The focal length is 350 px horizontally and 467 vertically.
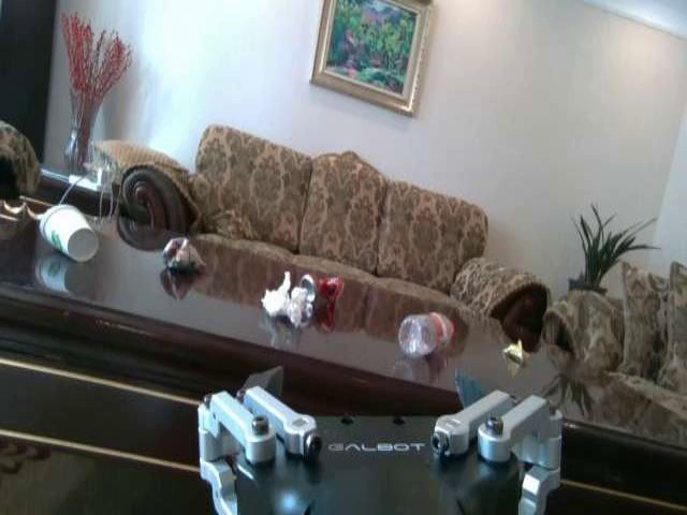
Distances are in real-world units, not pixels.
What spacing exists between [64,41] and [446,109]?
2.77 m

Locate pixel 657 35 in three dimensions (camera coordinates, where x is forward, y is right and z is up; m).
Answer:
(2.793, 2.475, 1.353)

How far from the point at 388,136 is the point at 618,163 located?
6.320 ft

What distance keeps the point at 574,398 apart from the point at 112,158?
92.86 inches

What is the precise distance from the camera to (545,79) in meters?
2.74

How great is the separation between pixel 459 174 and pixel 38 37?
3.02m

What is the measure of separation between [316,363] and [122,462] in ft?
1.20

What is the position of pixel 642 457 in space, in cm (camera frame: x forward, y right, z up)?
(66.3, 56.3, -28.2)

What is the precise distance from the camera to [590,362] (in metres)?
1.55

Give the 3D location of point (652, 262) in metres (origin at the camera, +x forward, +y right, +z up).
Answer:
(2.884, 2.528, -0.005)

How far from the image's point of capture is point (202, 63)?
99.16 inches

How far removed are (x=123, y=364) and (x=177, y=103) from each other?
2345mm

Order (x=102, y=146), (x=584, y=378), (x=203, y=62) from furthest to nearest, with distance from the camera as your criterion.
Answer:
(x=203, y=62) > (x=102, y=146) > (x=584, y=378)

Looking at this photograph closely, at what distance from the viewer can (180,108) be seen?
2.53 m

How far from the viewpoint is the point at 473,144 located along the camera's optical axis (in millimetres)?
2729

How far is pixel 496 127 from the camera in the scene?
273.4cm

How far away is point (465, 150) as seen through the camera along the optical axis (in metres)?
2.73

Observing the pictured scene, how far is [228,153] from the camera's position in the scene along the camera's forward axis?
228.8 centimetres

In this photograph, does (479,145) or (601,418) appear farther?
(479,145)

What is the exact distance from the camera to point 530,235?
282.2cm

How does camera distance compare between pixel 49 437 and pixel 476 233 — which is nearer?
pixel 49 437

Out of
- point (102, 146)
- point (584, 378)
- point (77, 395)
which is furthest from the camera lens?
point (102, 146)

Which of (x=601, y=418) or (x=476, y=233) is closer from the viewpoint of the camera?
(x=601, y=418)
